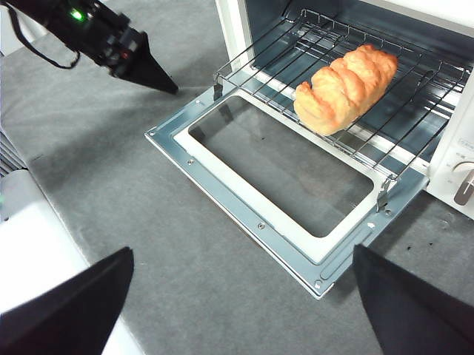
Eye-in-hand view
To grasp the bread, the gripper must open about 2.2 inches.
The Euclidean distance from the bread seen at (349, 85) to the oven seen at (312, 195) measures 5.4 inches.
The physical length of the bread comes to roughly 4.1 inches.
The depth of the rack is 19.6 inches.
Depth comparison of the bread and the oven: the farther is the oven.
